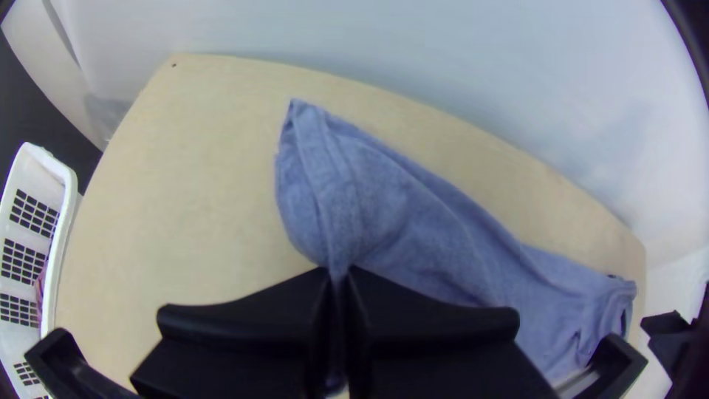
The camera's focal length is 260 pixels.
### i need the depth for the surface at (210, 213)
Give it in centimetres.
20.8

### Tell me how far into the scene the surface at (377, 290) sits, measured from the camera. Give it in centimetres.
7.0

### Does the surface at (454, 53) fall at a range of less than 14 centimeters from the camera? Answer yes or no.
no

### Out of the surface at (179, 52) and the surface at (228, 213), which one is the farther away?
surface at (179, 52)

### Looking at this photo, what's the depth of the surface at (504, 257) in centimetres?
21.5

